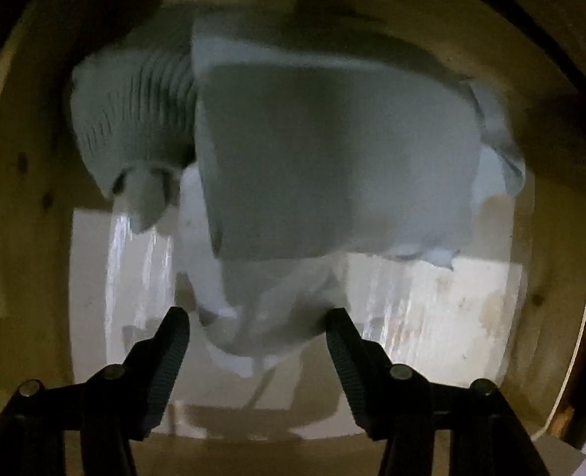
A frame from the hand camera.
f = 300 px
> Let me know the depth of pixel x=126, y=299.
5.3 in
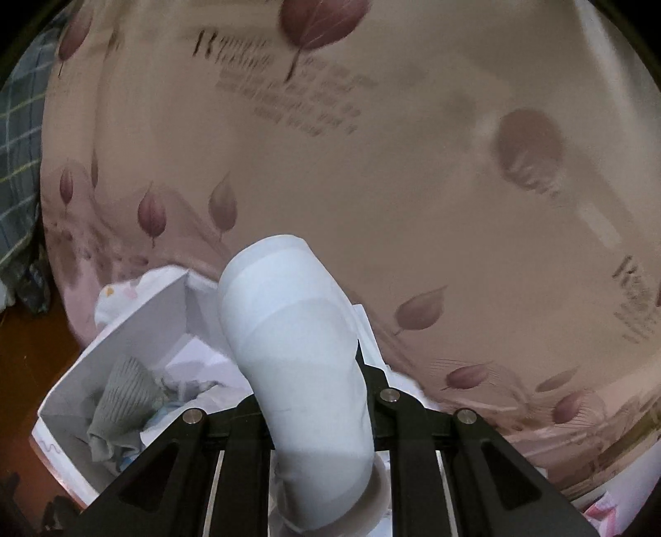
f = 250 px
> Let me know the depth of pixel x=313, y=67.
7.0 in
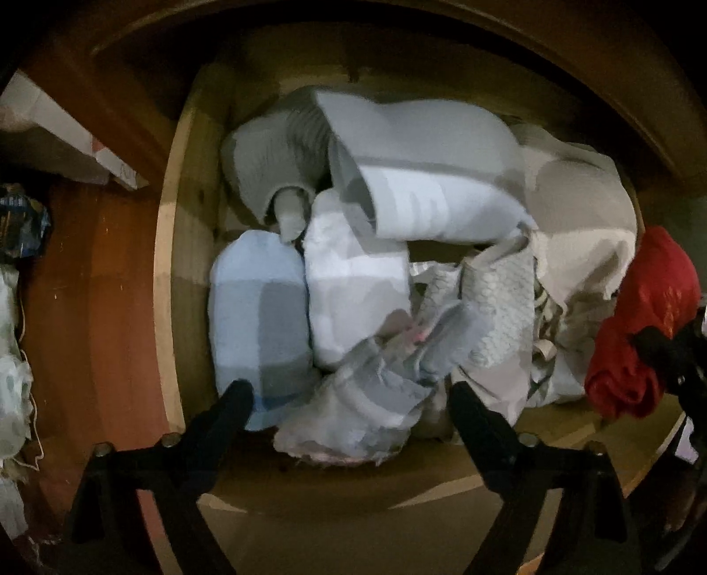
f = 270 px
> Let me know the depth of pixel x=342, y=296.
5.9 in
